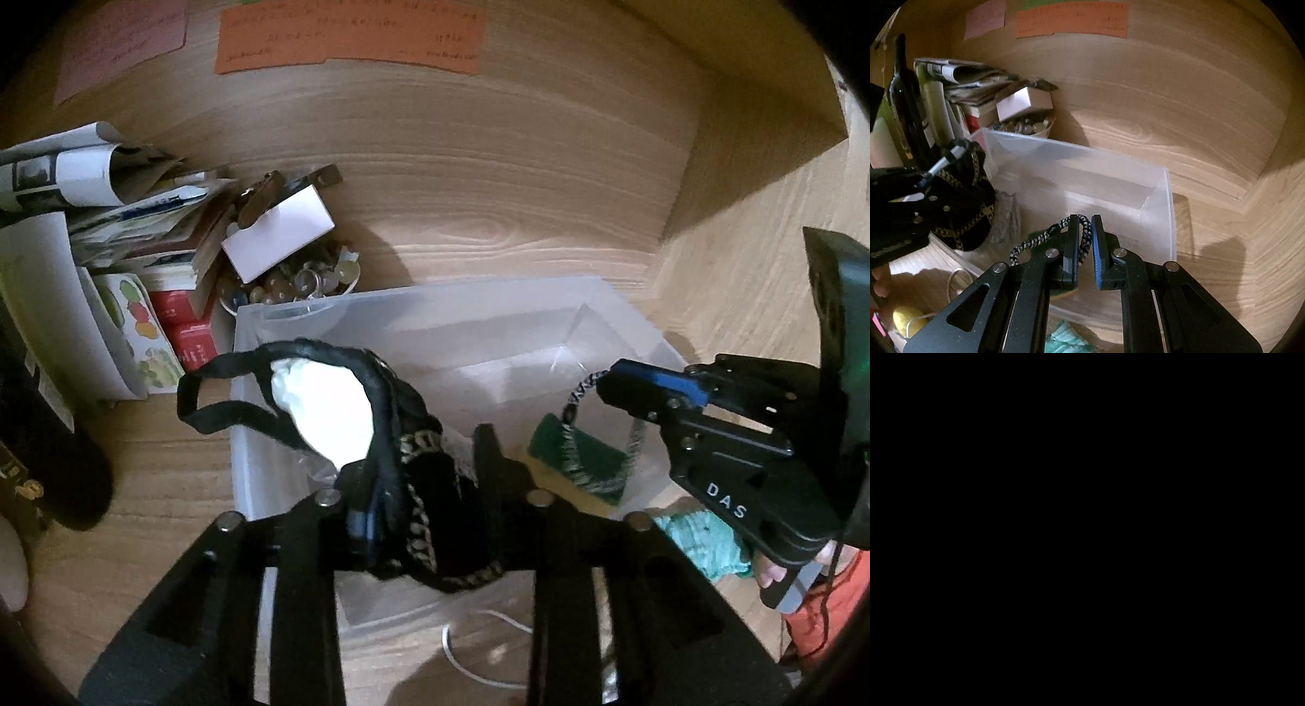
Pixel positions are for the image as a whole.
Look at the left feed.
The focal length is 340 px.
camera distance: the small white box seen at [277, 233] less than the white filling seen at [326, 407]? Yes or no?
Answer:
no
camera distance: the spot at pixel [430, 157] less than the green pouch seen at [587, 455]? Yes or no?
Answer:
no
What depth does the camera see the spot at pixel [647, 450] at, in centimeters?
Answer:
20.6
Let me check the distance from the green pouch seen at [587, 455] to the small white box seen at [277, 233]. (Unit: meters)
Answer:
0.224
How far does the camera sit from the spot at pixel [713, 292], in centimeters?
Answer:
30.1
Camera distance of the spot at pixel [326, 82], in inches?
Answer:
6.9
